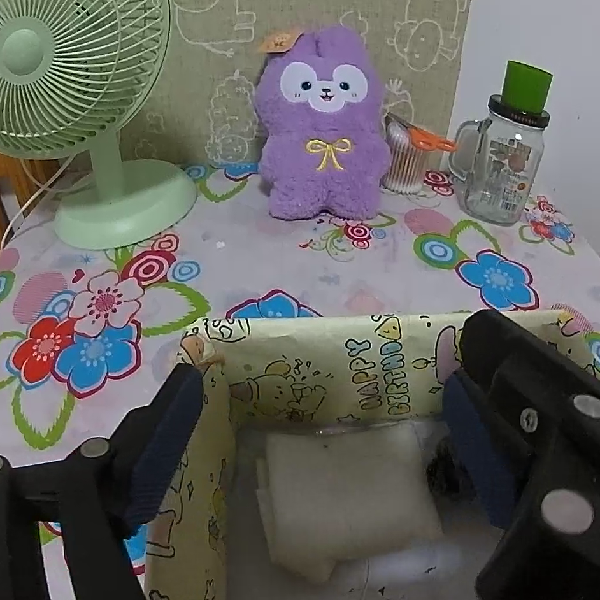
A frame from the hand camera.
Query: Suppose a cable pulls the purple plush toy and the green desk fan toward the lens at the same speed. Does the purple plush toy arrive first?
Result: no
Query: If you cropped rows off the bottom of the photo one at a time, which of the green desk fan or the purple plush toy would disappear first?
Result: the purple plush toy
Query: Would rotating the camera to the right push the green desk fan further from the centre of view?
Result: yes
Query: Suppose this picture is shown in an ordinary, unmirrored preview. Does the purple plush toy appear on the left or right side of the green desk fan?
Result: right
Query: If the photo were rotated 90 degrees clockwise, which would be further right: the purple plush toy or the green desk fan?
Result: the green desk fan
